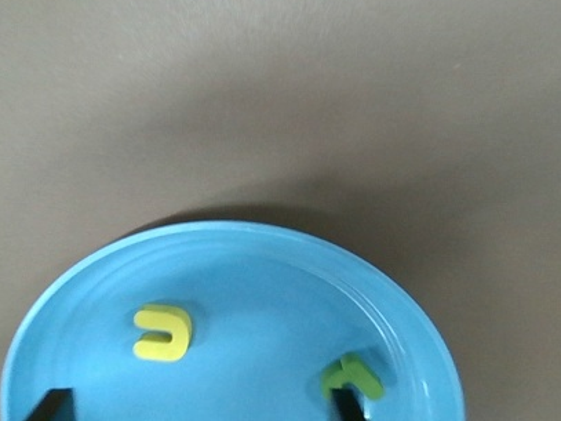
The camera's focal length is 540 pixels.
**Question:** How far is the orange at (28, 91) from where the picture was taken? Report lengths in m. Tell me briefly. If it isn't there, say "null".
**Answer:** null

